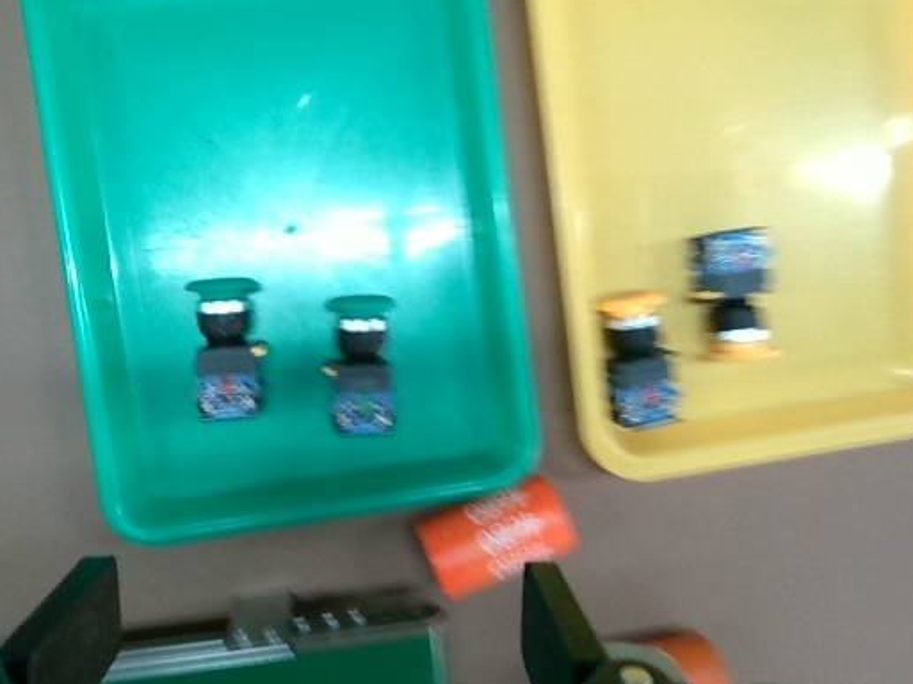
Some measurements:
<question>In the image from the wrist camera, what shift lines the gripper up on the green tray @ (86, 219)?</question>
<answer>0.148 m left and 0.094 m up to line up with the green tray @ (86, 219).</answer>
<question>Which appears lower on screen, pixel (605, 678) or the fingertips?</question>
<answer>Pixel (605, 678) is lower in the frame.</answer>
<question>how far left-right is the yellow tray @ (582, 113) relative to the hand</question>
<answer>About 0.140 m right.</answer>
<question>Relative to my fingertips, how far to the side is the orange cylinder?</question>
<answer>0.084 m right, roughly.</answer>
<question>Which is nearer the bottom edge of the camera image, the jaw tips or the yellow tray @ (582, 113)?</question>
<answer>The jaw tips are nearer the bottom of the camera image than the yellow tray @ (582, 113).</answer>
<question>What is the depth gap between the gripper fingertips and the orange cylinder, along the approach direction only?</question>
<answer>0.219 m or so.</answer>
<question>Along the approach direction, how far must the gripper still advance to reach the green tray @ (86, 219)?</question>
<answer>Approximately 0.235 m.</answer>
